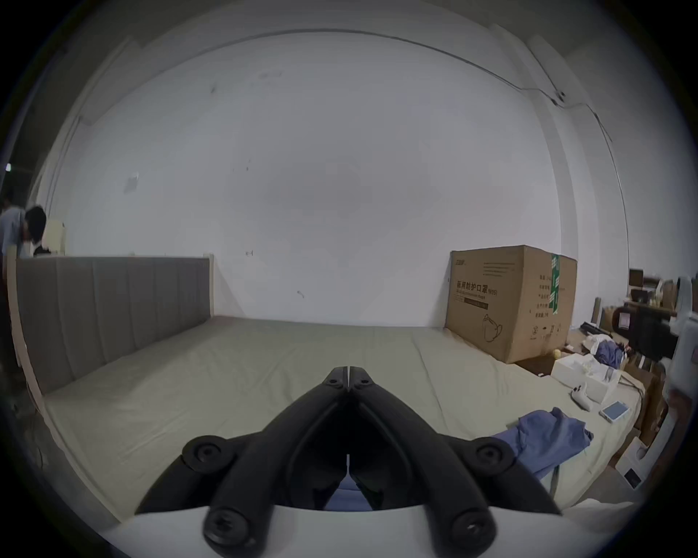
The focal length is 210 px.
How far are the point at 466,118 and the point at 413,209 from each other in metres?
1.057

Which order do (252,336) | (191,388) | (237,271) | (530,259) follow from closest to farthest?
(191,388)
(530,259)
(252,336)
(237,271)

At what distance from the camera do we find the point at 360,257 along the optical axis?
47.19 inches

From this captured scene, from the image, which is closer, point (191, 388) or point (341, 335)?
point (191, 388)

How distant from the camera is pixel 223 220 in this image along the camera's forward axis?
43.69 inches

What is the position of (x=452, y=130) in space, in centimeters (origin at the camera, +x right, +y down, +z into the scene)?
(78.0, -113.1, 116.9)

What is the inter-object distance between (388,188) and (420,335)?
0.889 m

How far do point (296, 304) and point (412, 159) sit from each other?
1.190 meters

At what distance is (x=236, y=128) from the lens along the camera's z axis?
3.444 ft

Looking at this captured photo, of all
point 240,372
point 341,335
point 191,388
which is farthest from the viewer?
point 341,335

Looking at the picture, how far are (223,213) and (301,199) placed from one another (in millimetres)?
519

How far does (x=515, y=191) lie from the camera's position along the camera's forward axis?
4.078 ft

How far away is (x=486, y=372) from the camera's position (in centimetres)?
60.3

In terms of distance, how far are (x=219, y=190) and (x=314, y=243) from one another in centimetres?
74.1

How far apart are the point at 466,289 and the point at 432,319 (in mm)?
314

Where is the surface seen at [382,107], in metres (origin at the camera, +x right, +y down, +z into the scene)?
(0.235, -1.233, 1.123)

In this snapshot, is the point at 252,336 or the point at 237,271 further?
the point at 237,271

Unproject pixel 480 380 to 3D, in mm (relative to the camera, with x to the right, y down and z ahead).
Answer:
(444, 341, 555)

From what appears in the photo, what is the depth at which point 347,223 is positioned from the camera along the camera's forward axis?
46.35 inches

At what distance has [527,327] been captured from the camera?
0.645m

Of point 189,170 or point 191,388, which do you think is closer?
point 191,388

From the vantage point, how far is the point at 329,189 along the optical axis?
3.779ft

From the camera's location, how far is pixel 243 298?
1163 millimetres
